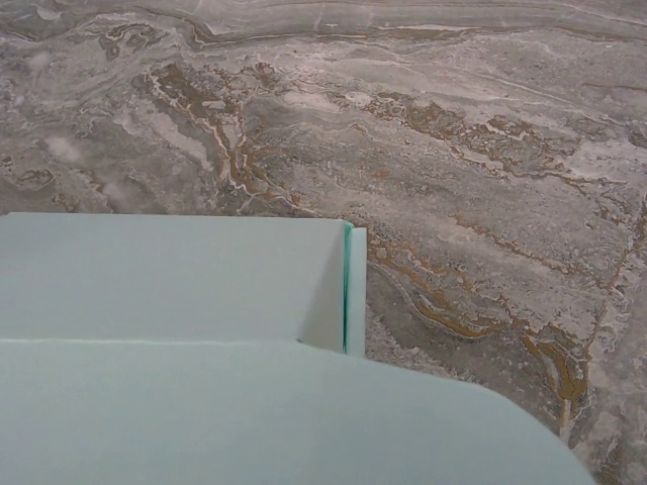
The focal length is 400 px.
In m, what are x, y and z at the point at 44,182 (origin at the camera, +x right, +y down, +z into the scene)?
(-0.165, -0.036, 0.230)

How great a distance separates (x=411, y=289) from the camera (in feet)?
0.586

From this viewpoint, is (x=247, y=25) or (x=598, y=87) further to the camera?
(x=247, y=25)

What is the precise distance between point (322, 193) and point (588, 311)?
0.441 feet

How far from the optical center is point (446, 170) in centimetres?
21.4

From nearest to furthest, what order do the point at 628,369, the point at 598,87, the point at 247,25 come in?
the point at 628,369, the point at 598,87, the point at 247,25

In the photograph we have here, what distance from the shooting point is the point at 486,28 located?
11.09 inches

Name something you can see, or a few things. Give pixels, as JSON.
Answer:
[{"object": "upright end wall", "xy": [326, 297]}]

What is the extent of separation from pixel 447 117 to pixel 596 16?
15.7 cm

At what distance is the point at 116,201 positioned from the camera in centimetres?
21.8

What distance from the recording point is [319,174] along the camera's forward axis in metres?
0.219

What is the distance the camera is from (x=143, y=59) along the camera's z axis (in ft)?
0.953

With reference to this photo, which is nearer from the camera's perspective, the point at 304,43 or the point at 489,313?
the point at 489,313

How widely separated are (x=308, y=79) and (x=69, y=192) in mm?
163

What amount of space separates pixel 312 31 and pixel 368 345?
24.0 centimetres

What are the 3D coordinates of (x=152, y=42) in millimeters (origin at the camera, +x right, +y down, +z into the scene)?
(-133, -154, 301)

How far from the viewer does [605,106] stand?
23.2 centimetres

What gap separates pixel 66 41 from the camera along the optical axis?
1.018 ft
